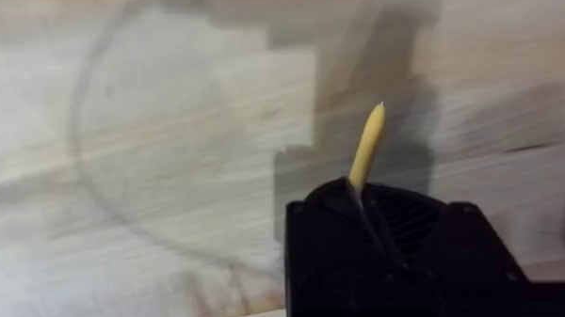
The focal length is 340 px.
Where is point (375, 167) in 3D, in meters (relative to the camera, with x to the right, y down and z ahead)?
(0.064, 0.006, 0.236)

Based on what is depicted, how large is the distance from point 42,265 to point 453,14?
0.33 metres

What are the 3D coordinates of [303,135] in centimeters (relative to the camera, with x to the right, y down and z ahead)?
(1.4, -1.5, 22.8)

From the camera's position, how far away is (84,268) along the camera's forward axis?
248 mm

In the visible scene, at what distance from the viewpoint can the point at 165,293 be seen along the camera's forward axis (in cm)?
25.5

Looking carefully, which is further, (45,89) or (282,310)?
(282,310)

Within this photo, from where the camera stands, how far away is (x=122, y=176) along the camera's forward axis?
23.1 cm

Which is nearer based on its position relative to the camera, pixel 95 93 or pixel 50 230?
pixel 95 93

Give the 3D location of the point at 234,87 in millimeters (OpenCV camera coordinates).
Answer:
(-31, -46, 218)

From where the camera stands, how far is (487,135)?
0.761ft

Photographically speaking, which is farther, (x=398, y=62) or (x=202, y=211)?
(x=202, y=211)

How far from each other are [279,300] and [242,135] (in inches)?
5.11

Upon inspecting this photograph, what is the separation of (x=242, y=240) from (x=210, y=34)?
0.461ft

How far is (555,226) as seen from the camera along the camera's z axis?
25.2 cm

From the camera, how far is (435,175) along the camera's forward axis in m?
0.24

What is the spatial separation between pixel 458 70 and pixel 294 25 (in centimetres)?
10.8

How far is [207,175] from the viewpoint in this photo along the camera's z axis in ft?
0.77

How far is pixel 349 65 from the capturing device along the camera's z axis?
217 mm

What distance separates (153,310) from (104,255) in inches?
2.24

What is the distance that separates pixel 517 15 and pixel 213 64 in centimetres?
18.8

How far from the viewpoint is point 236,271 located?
25.3 cm
